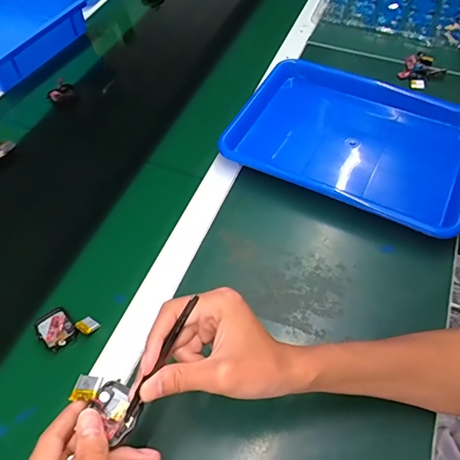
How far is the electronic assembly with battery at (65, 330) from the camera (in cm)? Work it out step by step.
Edges: (40, 341), (90, 316)
Actual size across the view ≈ 6.1 cm
Size in pixels = √((90 − 40)² + (341 − 316)²) = 56 px
Focal length ≈ 430 px
Depth = focal length × actual size / size in pixels = 430 × 6.1 / 56 = 46.8 cm
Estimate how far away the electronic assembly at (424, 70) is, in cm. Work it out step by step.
Edges: (410, 55), (441, 79)
Actual size across the view ≈ 6.7 cm
Size in pixels = √((441 − 410)² + (79 − 55)²) = 39 px
Depth = focal length × actual size / size in pixels = 430 × 6.7 / 39 = 73.9 cm
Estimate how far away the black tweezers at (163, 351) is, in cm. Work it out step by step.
Edges: (196, 295), (125, 422)
Actual size across the view ≈ 10.9 cm
Size in pixels = √((196 − 125)² + (422 − 295)²) = 145 px
Depth = focal length × actual size / size in pixels = 430 × 10.9 / 145 = 32.3 cm
